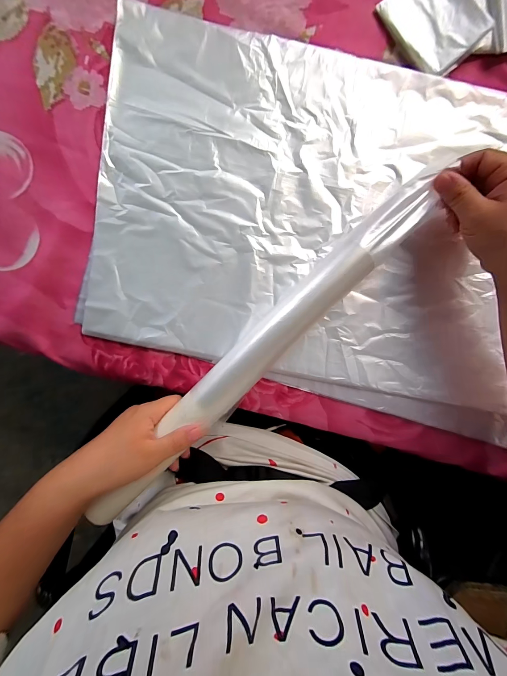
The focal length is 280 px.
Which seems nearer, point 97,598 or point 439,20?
point 97,598

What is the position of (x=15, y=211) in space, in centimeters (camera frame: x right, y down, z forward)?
(-23.6, -12.6, 28.2)

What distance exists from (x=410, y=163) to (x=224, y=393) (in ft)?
0.935

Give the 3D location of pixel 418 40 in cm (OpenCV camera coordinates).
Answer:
(15.4, -27.7, 26.5)

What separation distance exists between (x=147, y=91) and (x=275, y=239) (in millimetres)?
180

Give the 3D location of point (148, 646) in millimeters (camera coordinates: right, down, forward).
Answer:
(-59, 173, 160)

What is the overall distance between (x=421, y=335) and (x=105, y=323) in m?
0.329

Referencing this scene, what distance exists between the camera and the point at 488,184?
23.5cm

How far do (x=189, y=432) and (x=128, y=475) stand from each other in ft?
0.190

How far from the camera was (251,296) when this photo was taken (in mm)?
291

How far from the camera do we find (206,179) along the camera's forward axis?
10.92 inches

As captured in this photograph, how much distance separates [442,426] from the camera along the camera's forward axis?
311 millimetres

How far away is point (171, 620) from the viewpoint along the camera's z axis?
17.0 cm

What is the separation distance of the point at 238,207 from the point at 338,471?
1.025ft

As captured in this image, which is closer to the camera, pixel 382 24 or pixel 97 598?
pixel 97 598

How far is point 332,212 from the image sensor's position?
28.2 cm

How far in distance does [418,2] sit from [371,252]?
240mm

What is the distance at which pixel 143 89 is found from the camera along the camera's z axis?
0.868ft

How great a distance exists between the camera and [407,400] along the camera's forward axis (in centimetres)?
30.5

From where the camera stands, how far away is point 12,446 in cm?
91.4
